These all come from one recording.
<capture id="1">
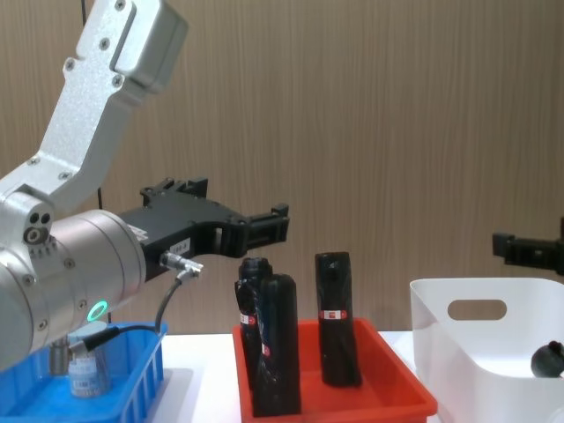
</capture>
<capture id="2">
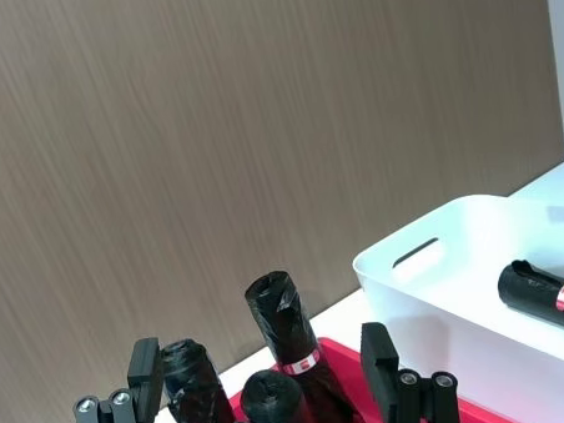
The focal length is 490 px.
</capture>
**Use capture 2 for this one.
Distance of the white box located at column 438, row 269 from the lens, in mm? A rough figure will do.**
589

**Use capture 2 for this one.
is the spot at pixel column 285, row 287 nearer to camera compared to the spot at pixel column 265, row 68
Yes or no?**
yes

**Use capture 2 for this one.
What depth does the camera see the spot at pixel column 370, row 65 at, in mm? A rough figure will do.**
646

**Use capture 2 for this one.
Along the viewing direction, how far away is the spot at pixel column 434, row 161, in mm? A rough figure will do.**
736

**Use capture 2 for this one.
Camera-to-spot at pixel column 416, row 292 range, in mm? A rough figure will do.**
569

